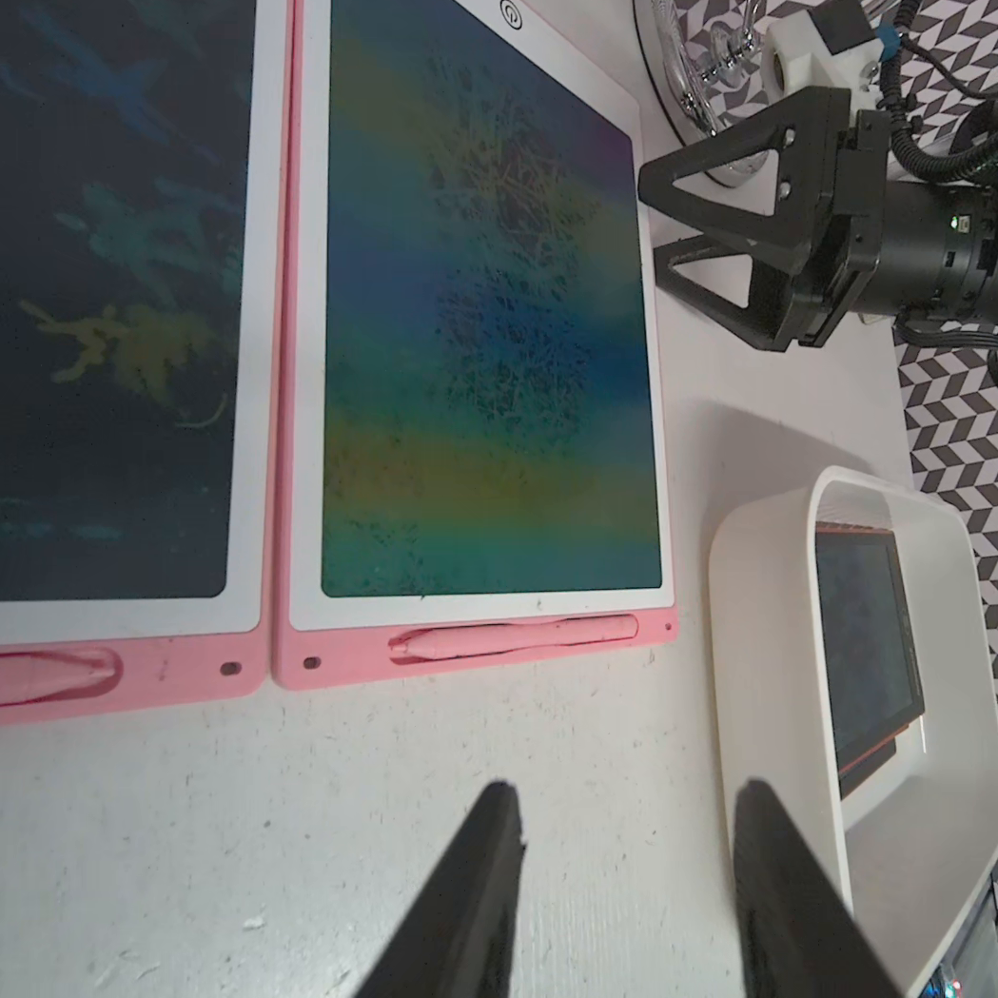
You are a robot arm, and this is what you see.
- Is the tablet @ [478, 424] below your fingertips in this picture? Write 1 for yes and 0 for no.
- 0
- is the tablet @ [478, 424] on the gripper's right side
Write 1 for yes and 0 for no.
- 0
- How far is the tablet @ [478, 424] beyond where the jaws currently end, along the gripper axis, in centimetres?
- 16.7 centimetres
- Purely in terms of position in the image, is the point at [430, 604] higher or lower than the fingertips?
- higher
